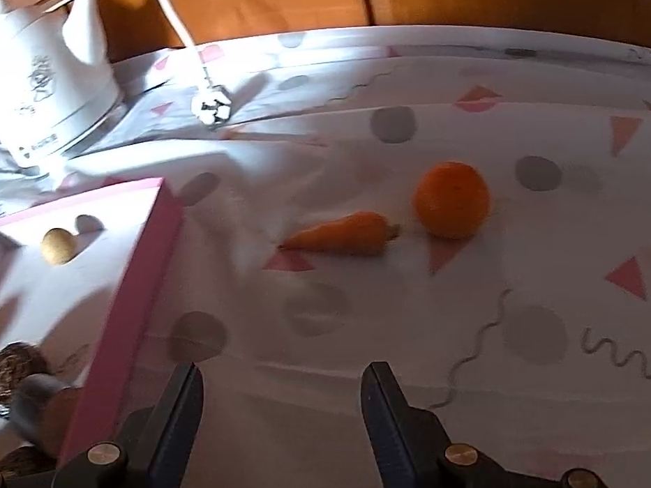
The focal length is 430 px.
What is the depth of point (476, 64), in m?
0.311
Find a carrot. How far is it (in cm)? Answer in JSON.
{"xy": [365, 231], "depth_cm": 20.8}
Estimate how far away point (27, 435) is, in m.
0.151
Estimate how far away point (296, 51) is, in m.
0.382
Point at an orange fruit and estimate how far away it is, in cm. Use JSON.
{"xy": [451, 203], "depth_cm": 19.2}
